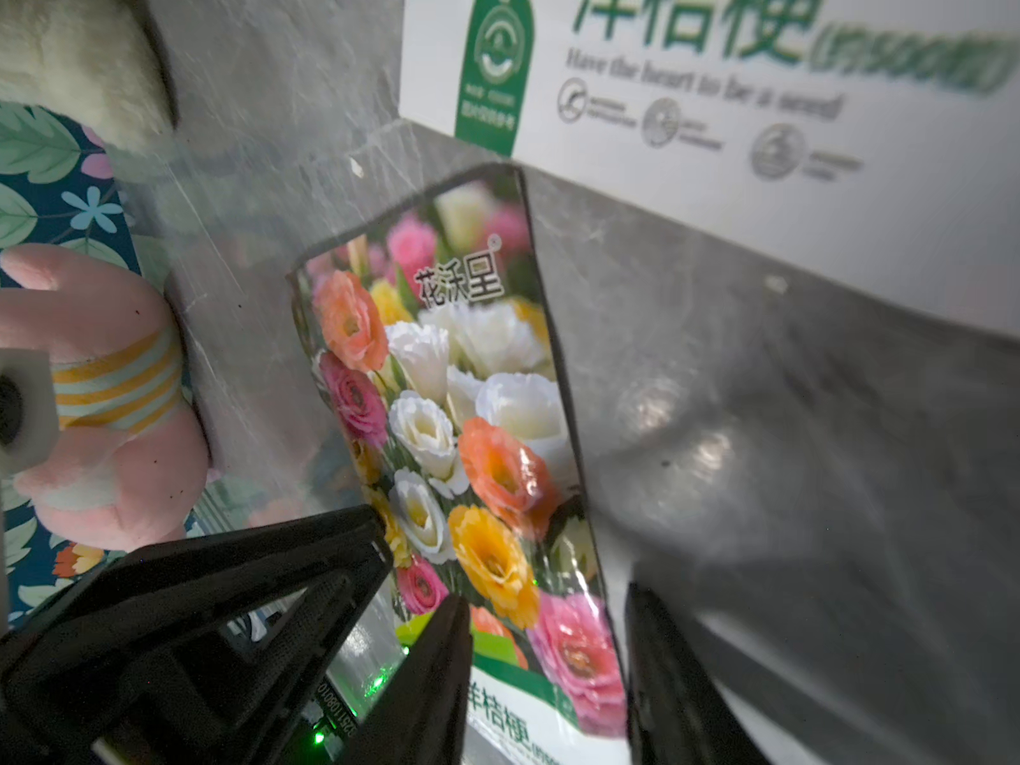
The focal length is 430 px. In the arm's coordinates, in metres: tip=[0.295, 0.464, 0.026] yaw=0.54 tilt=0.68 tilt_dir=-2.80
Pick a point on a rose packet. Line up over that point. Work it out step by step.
Rose packet: pixel (417, 304)
Spot straight below the gripper: (585, 584)
Gap right in the picture ~ -0.052 m
Gap up in the picture ~ 0.058 m
Picture right, in the arm's axes = (cos(yaw), sin(yaw)) = (cos(0.54), sin(0.54)) = (0.858, 0.514)
Picture up, in the arm's axes = (-sin(yaw), cos(yaw)) = (-0.514, 0.858)
Move = gap right * picture right + gap up * picture up = -0.052 * (0.858, 0.514) + 0.058 * (-0.514, 0.858) = (-0.074, 0.023) m
New position = tip + move = (0.295, 0.464) + (-0.074, 0.023) = (0.221, 0.487) m
Length of the move = sqrt((-0.074)**2 + 0.023**2) = 0.077 m
Already lined up (within 0.02 m)? 0.077 >= 0.02, so no
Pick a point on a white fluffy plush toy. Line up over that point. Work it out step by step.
White fluffy plush toy: pixel (65, 57)
Spot straight below the gripper: (585, 584)
Gap right in the picture ~ -0.206 m
Gap up in the picture ~ 0.128 m
Picture right, in the arm's axes = (cos(yaw), sin(yaw)) = (cos(0.54), sin(0.54)) = (0.858, 0.514)
Picture up, in the arm's axes = (-sin(yaw), cos(yaw)) = (-0.514, 0.858)
Move = gap right * picture right + gap up * picture up = -0.206 * (0.858, 0.514) + 0.128 * (-0.514, 0.858) = (-0.243, 0.004) m
New position = tip + move = (0.295, 0.464) + (-0.243, 0.004) = (0.052, 0.468) m
Length of the move = sqrt((-0.243)**2 + 0.004**2) = 0.243 m
Already lined up (within 0.02 m)? 0.243 >= 0.02, so no
